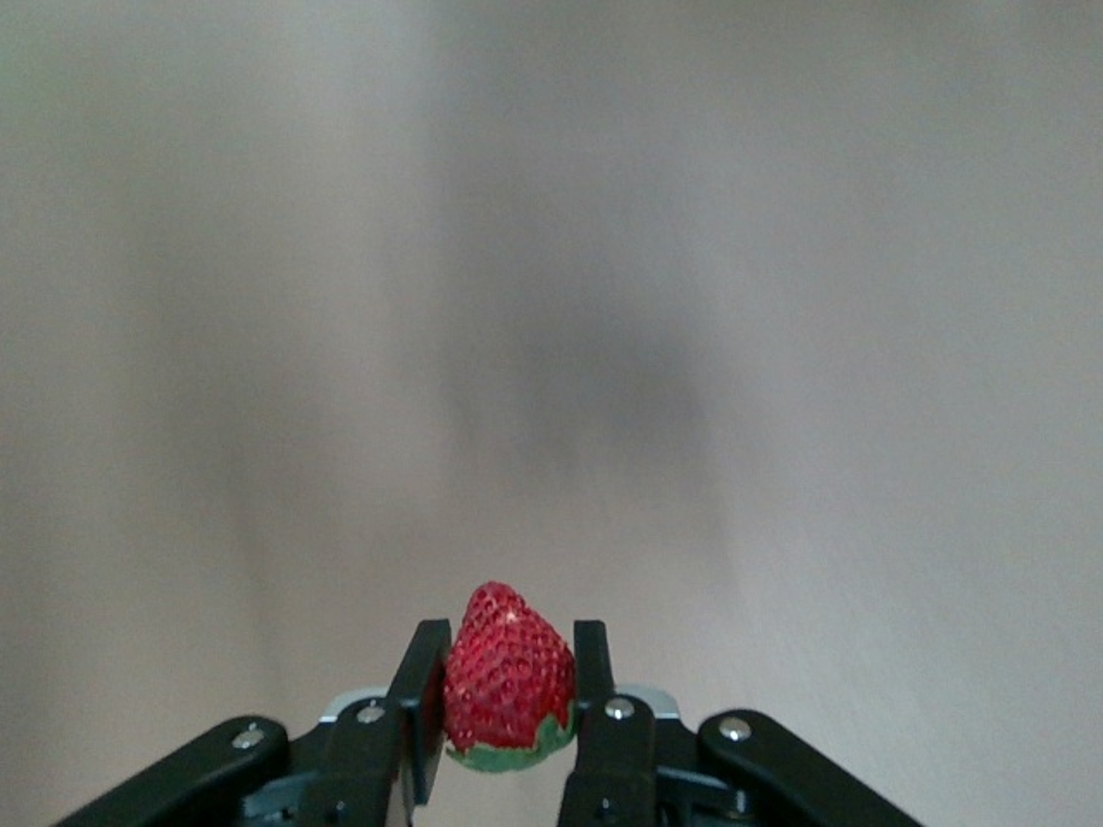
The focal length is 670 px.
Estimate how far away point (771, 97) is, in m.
0.265
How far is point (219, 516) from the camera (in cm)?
28.3
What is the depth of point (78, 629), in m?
0.288
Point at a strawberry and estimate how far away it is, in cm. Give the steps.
Location: (510, 664)
Endpoints: (509, 586), (509, 769)
Apparent span = 769 - 586 = 183 px
Real span ≈ 3.8 cm
Distance from the camera = focal length * real span / apparent span = 670 * 3.8 / 183 = 13.9 cm
